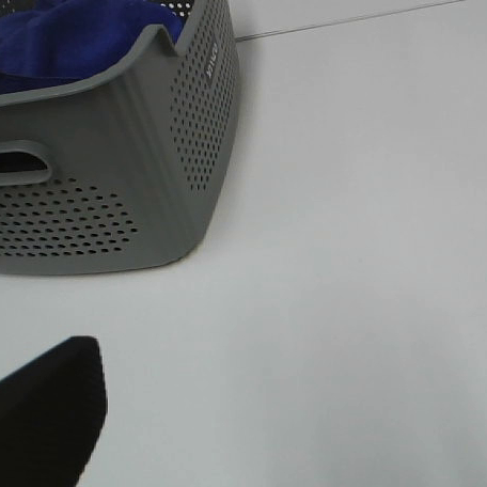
The grey perforated basket @ column 174, row 160 lies roughly thirty centimetres from the fingertips.
